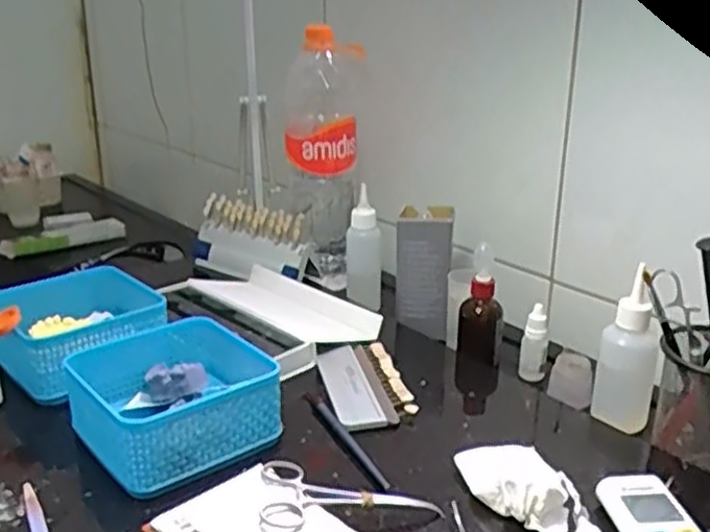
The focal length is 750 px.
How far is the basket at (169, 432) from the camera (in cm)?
59.6
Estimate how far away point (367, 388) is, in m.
0.664
